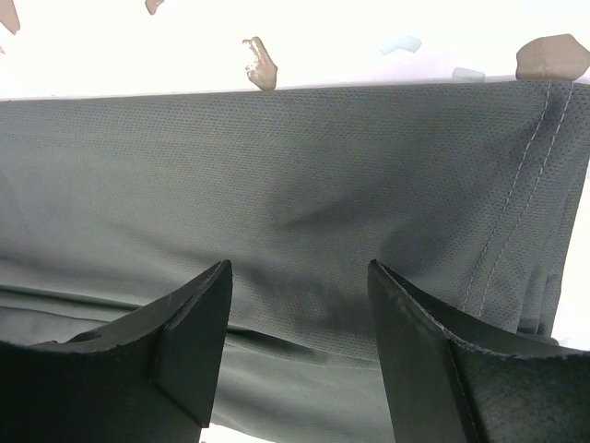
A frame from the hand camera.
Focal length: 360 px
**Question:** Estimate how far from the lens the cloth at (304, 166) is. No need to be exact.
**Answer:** 6 inches

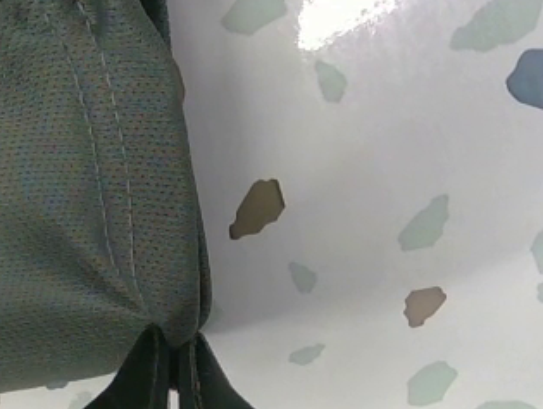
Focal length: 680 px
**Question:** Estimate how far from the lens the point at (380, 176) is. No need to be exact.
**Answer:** 6 inches

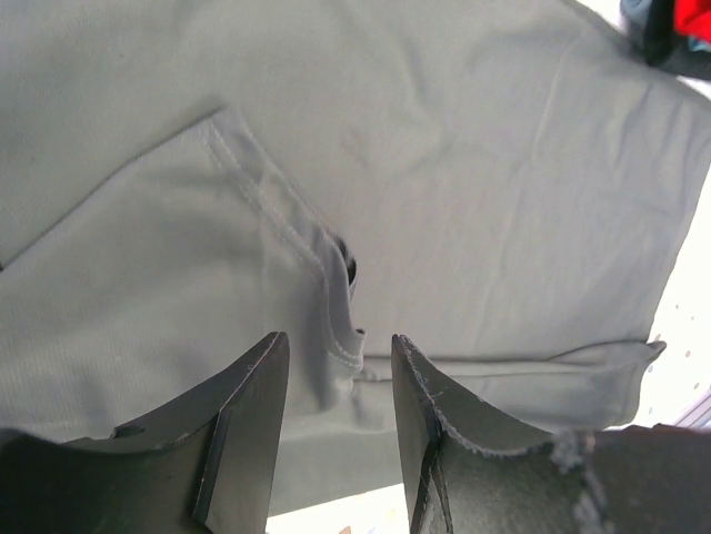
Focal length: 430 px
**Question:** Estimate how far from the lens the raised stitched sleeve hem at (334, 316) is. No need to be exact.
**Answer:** 9 inches

